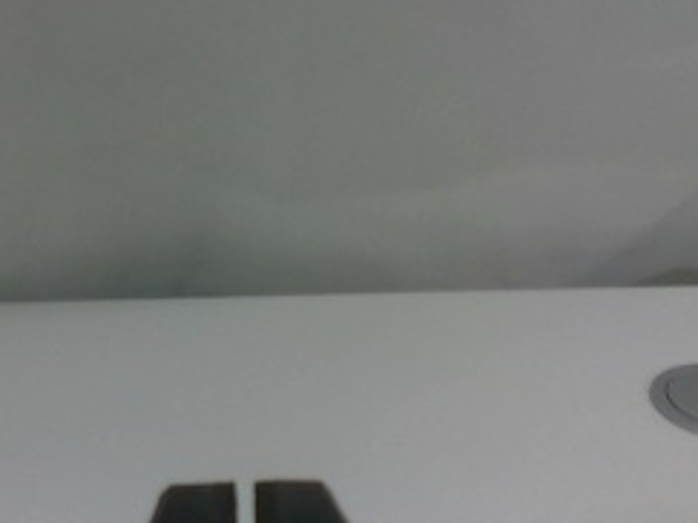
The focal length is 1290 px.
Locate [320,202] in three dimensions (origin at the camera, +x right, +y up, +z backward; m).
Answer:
(-0.013, 0.028, -0.612)

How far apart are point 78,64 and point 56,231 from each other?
0.082m

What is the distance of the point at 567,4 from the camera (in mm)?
597

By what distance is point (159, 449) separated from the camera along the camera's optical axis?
49.0 cm

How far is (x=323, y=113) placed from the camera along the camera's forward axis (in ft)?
1.945

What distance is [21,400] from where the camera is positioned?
515mm

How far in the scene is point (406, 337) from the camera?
0.586 m

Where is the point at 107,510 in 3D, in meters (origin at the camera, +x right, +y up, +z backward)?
(-0.085, -0.088, -0.452)

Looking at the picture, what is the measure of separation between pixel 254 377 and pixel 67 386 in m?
0.078

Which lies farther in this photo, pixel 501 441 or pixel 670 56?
pixel 670 56

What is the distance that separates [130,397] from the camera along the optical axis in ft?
1.716

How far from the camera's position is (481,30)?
592 millimetres

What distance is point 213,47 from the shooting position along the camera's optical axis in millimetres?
567

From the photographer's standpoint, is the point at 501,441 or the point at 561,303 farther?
the point at 561,303

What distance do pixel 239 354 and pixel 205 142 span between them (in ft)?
0.326

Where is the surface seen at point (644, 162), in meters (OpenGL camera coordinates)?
(0.139, 0.047, -0.643)

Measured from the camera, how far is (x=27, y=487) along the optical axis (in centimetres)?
46.0

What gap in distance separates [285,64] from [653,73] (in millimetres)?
173

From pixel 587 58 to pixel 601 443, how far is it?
19.2 centimetres

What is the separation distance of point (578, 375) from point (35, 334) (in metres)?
0.235
